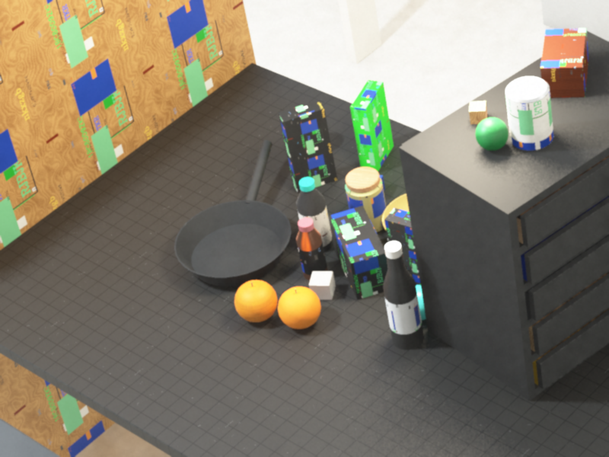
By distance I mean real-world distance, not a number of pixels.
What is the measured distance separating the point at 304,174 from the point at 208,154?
27.9 cm

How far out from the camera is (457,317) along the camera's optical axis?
340.5 cm

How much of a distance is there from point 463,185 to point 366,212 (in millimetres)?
603

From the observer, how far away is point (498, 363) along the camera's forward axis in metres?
3.366

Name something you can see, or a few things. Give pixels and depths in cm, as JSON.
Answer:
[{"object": "ball", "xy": [492, 134], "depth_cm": 316.6}, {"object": "box", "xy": [308, 144], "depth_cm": 384.4}]

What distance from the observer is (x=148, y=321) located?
12.051ft

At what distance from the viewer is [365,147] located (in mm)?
3882

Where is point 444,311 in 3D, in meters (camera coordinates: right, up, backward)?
(0.259, -0.152, -3.431)

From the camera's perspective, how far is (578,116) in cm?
324.1

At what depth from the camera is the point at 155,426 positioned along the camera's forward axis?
344.4 cm

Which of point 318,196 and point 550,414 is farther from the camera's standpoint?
point 318,196

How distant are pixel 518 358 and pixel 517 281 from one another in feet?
0.625

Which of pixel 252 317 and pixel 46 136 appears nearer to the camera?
pixel 252 317

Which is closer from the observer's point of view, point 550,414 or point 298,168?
point 550,414

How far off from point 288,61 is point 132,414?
2157 millimetres

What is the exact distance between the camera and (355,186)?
12.128ft

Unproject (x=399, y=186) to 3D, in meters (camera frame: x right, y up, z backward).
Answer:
(0.197, 0.088, -3.876)

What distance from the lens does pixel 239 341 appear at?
11.763 ft
